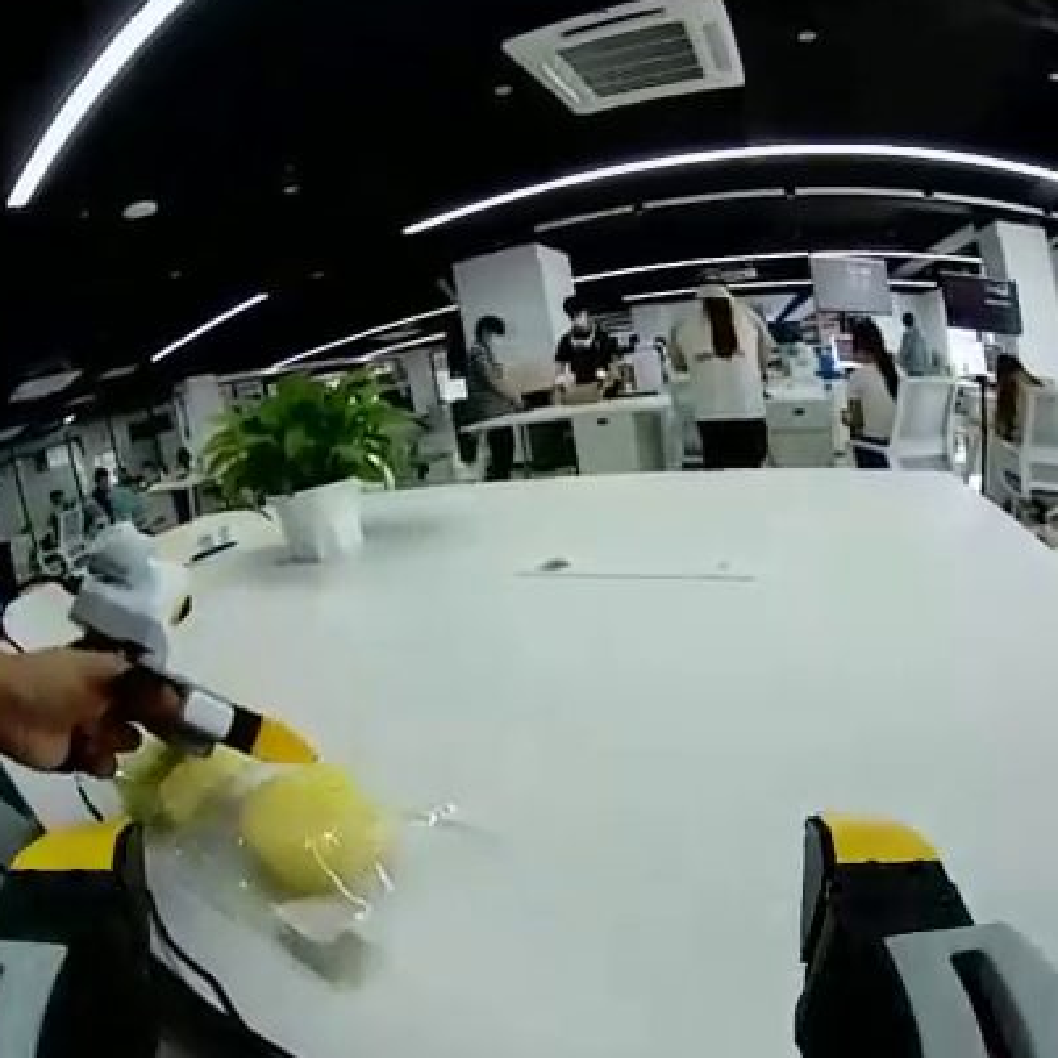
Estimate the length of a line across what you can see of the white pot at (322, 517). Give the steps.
True size ≈ 13.5 cm
Opposite edges: (284, 533), (358, 514)
Size in pixels = sqrt((358 - 284)^2 + (533 - 514)^2) = 76 px
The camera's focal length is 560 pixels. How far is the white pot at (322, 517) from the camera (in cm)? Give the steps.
Distance from the camera = focal length * true size / size in pixels = 560 * 13.5 / 76 = 99.5 cm
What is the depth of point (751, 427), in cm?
239.4
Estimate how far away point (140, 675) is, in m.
0.279
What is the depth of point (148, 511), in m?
5.103
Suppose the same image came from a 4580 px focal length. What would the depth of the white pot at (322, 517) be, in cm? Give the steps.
Distance from the camera = focal length * true size / size in pixels = 4580 * 13.5 / 76 = 813.6 cm
